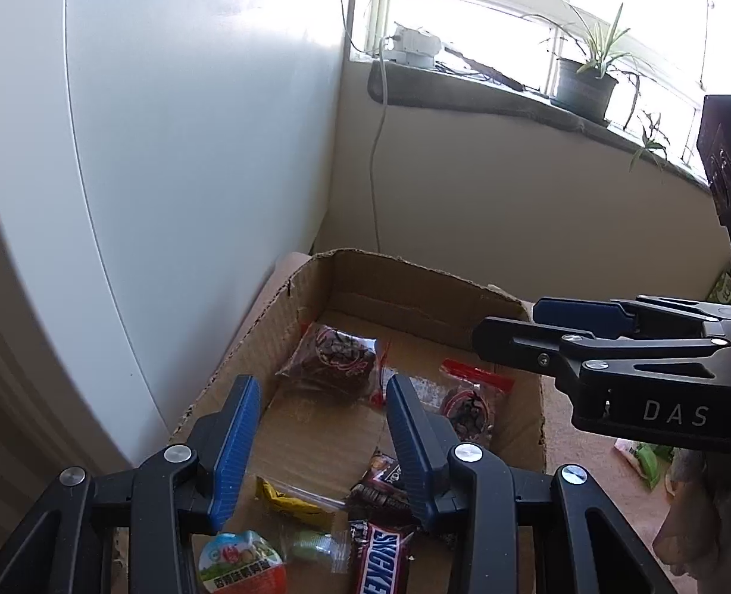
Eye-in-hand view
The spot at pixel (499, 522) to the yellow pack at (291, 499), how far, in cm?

Best guess: 15.0 cm.

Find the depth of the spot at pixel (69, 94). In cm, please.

7.1 cm or so.

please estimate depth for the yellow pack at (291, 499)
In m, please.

It's roughly 0.174 m from the lens.

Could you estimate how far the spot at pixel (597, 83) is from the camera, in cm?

Looks like 54.2 cm.

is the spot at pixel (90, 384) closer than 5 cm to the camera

Nope.

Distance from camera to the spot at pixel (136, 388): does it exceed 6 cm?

Yep.

